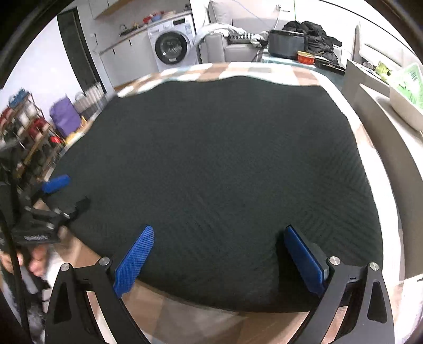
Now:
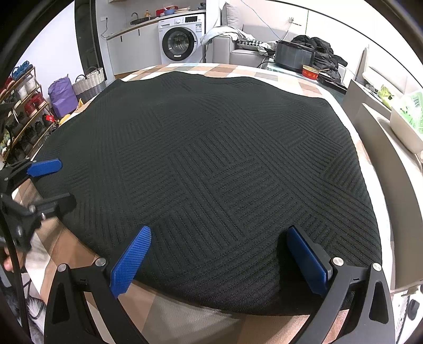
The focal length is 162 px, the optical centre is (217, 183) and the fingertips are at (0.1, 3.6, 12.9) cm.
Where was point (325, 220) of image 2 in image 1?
[322, 217]
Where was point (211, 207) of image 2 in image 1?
[210, 210]
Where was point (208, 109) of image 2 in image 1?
[204, 114]
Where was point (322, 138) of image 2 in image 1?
[318, 128]
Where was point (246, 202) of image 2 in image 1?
[242, 205]
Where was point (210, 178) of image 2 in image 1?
[208, 183]
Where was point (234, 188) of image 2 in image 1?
[230, 190]
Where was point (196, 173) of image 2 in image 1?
[195, 181]
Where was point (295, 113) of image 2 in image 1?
[290, 106]
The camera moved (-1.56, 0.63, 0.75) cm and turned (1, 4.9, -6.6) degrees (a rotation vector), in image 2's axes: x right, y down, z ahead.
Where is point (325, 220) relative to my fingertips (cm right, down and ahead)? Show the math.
In image 1: (322, 217)
Lens distortion: too large to triangulate
Depth ≈ 11.2 cm
Right of the camera ≈ 9.1 cm
Down from the camera ≈ 3.2 cm
From the fingertips = (right, down, depth) - fingertips = (9.1, 3.2, 11.2) - (0.1, 3.6, 12.9) = (9.0, -0.4, -1.7) cm
Would closing now pinch that exact spot? no
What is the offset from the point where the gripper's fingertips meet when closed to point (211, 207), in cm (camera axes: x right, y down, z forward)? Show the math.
In image 1: (210, 210)
Lens distortion: small
With the camera's turn undone = (210, 210) rotated by (-1, -4.9, 6.6) degrees = (193, 211)
Shift in x = 193 - 211 = -18 px
Pixels from centre = 193 - 217 = -24 px
Depth = (focal length * move right - pixels from centre * move ahead) / shift = (162 * (-1.56) - (-24) * 0.75) / (-18) = (-252.72 - (-18)) / (-18) = -234.72 / (-18) = 13.0 cm
Right of the camera = (x - centre x) * depth / focal length = (211 - 217) * 13.0 / 162 = -0.5 cm
Down from the camera = (y - centre y) * depth / focal length = (207 - 183) * 13.0 / 162 = 1.9 cm
From the fingertips = (right, down, depth) - fingertips = (-0.5, 1.9, 13.0) - (0.1, 3.6, 12.9) = (-0.6, -1.7, 0.1) cm
Would closing now pinch that exact spot? maybe
